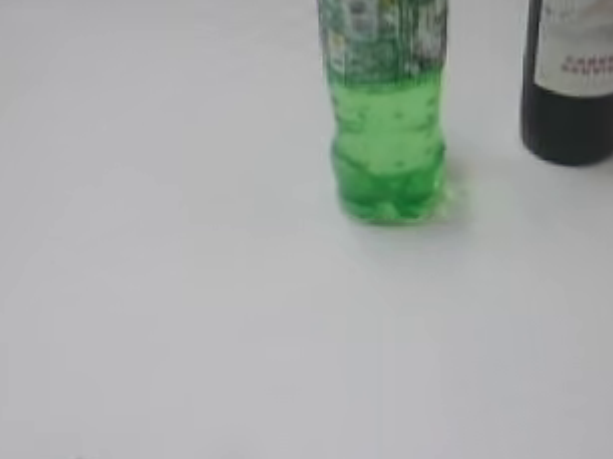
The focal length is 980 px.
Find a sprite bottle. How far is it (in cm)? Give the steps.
Location: (381, 39)
Opposite edges: (319, 27), (447, 27)
Size in the image = 447 - 319 = 128 px
Physical size ≈ 5.9 cm
Depth = focal length · physical size / size in the image = 980 · 5.9 / 128 = 45.2 cm
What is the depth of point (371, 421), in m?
0.45
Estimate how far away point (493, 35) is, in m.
0.66
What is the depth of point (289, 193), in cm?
56.1
